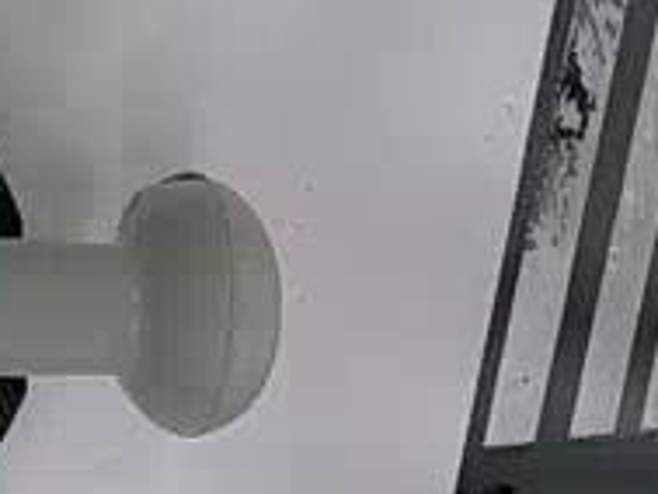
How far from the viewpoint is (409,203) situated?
41.0 centimetres

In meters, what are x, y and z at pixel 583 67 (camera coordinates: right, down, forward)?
(0.790, -0.560, 2.503)

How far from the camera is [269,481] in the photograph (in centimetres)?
34.9

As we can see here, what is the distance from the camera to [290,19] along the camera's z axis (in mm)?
322

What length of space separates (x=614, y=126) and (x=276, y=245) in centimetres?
268.4

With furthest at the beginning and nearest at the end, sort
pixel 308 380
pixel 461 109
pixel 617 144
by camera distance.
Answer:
1. pixel 617 144
2. pixel 461 109
3. pixel 308 380

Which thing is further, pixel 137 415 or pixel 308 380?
pixel 308 380

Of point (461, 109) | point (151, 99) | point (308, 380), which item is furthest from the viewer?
point (461, 109)

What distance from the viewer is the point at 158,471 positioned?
29.5cm

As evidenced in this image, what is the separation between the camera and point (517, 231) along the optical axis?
2.296 metres

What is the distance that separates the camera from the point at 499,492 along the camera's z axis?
247.3 cm

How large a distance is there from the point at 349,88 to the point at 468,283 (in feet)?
0.549

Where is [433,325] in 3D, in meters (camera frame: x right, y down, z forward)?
(0.059, 0.046, 0.446)

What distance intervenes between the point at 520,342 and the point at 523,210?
1.404ft

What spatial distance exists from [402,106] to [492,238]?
0.133 metres

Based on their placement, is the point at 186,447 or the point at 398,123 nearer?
the point at 186,447

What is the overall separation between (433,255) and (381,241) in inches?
2.08

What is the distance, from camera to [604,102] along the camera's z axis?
267.1 cm

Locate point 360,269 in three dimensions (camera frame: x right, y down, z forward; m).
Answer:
(0.015, 0.012, 0.383)

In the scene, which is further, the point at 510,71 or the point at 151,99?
the point at 510,71

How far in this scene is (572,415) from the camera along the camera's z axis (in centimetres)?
288.8

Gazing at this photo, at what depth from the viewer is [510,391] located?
7.930 ft

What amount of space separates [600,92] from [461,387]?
93.58 inches
